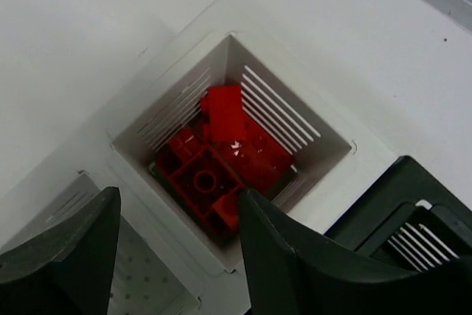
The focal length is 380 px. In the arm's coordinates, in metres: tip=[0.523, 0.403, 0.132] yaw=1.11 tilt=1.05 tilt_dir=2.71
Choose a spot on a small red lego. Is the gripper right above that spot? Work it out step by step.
Small red lego: pixel (222, 103)
Spot straight below the gripper: (187, 201)
Error right in the image ~ 0.021 m
Error up in the image ~ 0.055 m
Image right, in the arm's axes = (cos(yaw), sin(yaw)) = (cos(1.11), sin(1.11)) = (0.445, 0.896)
Image up, in the arm's axes = (-sin(yaw), cos(yaw)) = (-0.896, 0.445)
Move = error right * image right + error up * image up = 0.021 * (0.445, 0.896) + 0.055 * (-0.896, 0.445) = (-0.040, 0.043) m
Target = tip + move = (0.523, 0.403) + (-0.040, 0.043) = (0.483, 0.446) m
Distance to move = sqrt((-0.040)**2 + 0.043**2) = 0.059 m
Lined up (within 0.02 m)? 0.059 >= 0.02, so no
